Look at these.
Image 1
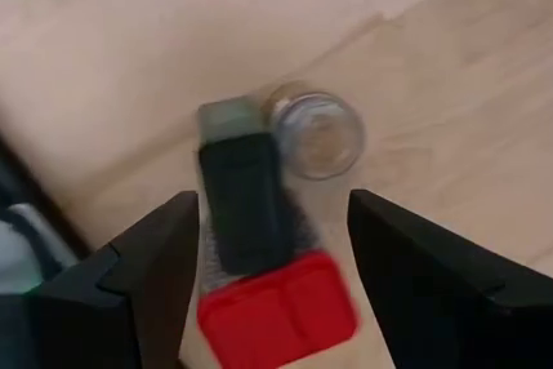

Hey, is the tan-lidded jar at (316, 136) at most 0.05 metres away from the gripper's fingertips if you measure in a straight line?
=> no
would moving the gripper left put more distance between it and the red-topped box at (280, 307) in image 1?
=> yes
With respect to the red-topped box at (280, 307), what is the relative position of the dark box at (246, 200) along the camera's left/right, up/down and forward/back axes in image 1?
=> left 0.015 metres; up 0.047 metres; back 0.014 metres
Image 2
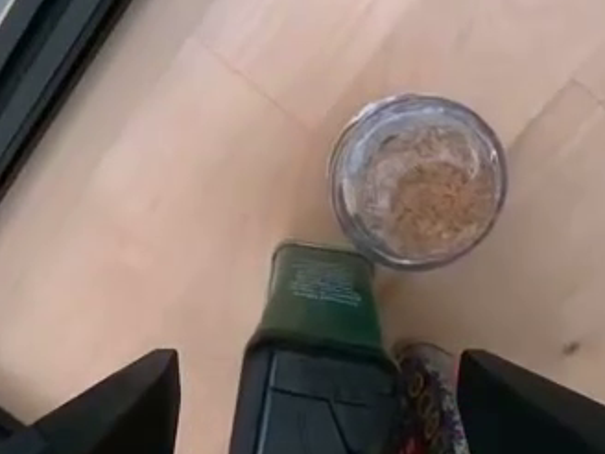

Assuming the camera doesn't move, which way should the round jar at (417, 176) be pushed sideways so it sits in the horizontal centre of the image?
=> left
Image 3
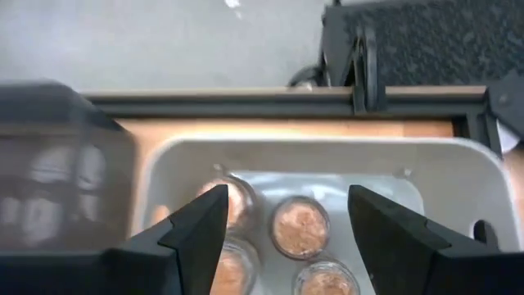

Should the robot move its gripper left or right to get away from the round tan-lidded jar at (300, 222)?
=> left
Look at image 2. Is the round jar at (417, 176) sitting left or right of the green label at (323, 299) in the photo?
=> right
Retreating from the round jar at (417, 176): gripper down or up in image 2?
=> down
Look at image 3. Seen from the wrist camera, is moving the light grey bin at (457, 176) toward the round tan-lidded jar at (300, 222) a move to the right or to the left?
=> left
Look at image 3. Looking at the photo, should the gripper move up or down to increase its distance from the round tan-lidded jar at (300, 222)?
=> up
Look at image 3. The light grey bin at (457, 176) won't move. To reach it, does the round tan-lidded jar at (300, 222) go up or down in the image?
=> up
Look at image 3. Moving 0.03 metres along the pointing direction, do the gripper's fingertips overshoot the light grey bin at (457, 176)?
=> no
